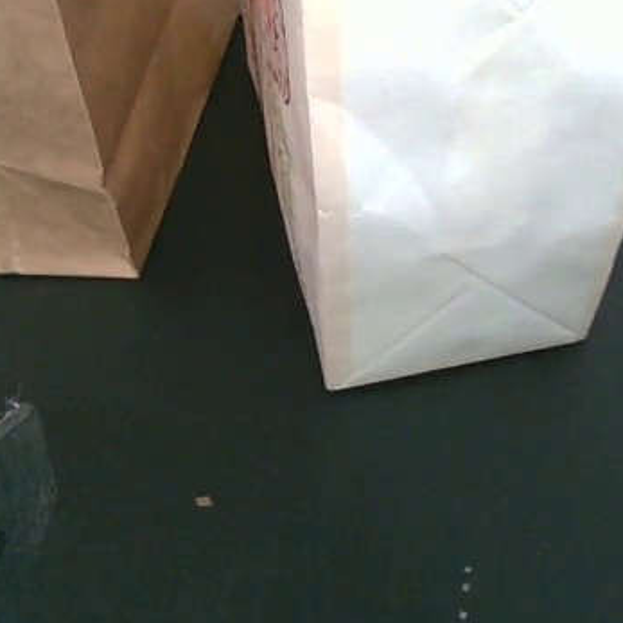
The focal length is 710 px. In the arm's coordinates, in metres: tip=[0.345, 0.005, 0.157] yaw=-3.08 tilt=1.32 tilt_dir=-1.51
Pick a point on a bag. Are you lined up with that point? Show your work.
Bag: pixel (15, 11)
Spot straight below the gripper: below the image
Gap right in the image ≈ -0.122 m
Gap up in the image ≈ 0.173 m
Image right, in the arm's axes = (cos(yaw), sin(yaw)) = (cos(-3.08), sin(-3.08)) = (-0.998, -0.062)
Image up, in the arm's axes = (-sin(yaw), cos(yaw)) = (0.062, -0.998)
Move = gap right × image right + gap up × image up = -0.122 × (-0.998, -0.062) + 0.173 × (0.062, -0.998) = (0.132, -0.165) m
Goal = tip + move = (0.345, 0.005) + (0.132, -0.165) = (0.477, -0.160) m
Distance to move = √(0.132² + (-0.165)²) = 0.211 m
Lined up (within 0.02 m)? 0.211 ≥ 0.02, so no
